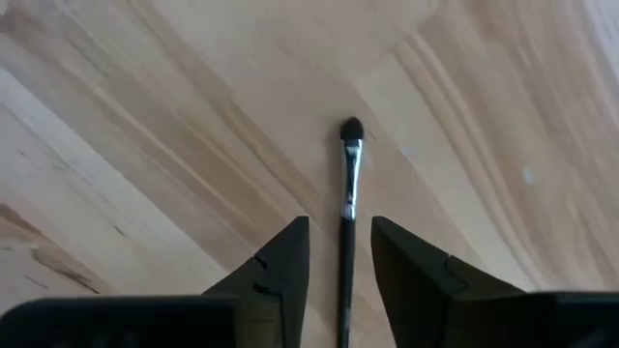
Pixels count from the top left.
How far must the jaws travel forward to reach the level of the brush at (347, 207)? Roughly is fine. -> about 17 mm
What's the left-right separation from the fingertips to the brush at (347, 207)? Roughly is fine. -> 3 mm to the right
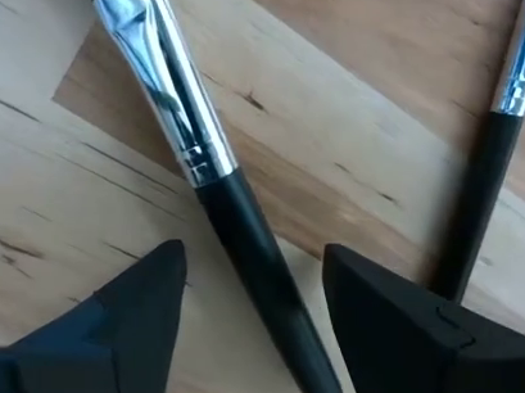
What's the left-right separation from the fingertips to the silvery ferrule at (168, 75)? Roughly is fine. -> 21 mm to the left
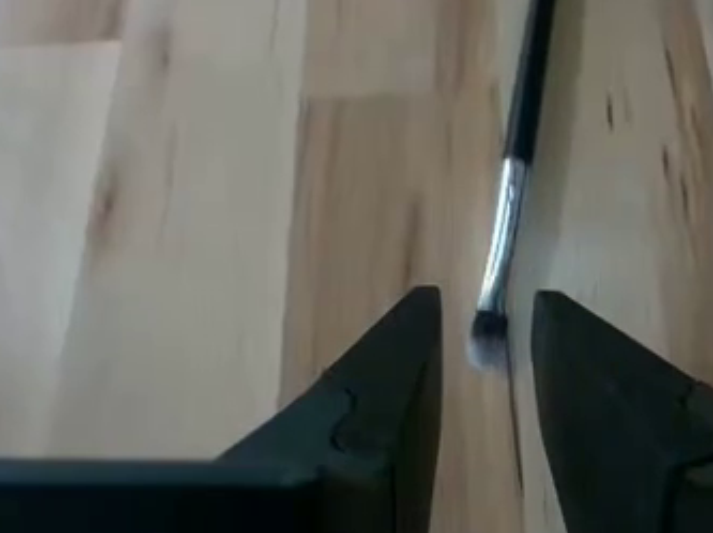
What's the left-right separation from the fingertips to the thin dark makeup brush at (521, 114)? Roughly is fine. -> 7 mm to the right
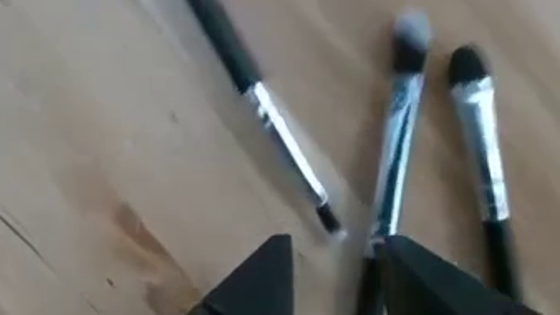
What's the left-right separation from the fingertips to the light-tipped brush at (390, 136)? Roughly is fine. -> 11 mm to the right
